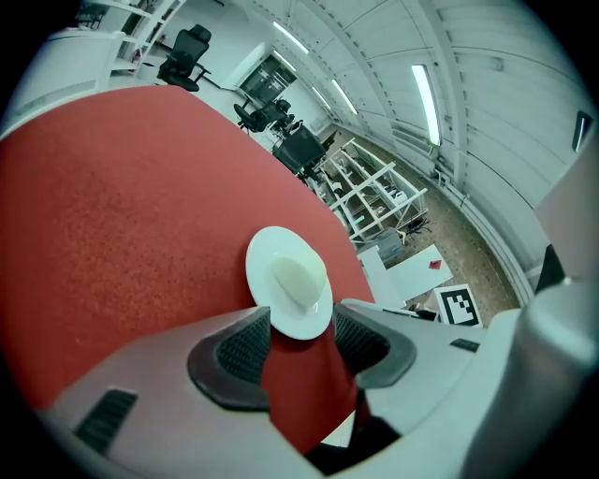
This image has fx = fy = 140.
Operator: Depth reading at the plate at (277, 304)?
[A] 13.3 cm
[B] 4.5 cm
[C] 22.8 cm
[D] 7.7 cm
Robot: [A] 13.3 cm
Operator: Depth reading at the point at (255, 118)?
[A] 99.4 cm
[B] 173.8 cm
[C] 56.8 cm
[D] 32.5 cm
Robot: [B] 173.8 cm
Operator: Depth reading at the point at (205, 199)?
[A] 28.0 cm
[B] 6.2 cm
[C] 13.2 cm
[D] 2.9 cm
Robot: [C] 13.2 cm
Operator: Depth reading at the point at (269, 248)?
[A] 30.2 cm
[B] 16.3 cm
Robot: [B] 16.3 cm
